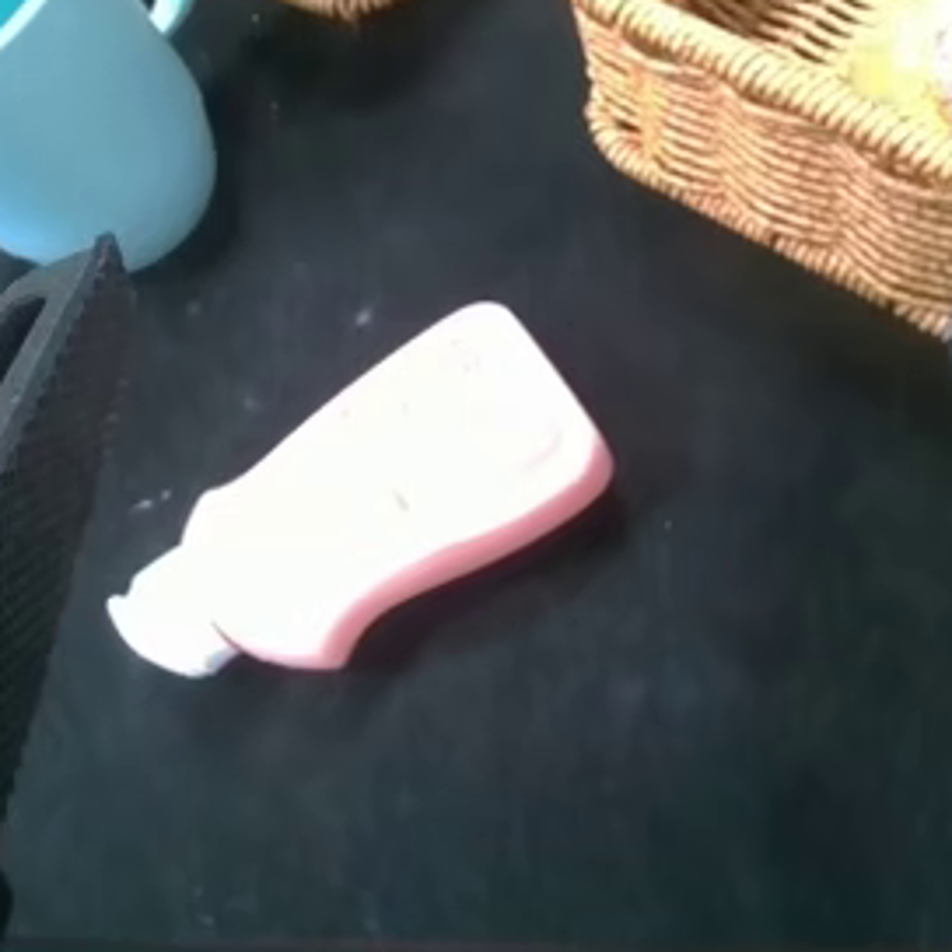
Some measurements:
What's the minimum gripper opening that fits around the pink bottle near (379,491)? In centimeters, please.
4.7 cm

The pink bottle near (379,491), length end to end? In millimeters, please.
112 mm

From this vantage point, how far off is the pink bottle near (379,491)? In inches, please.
9.8 in

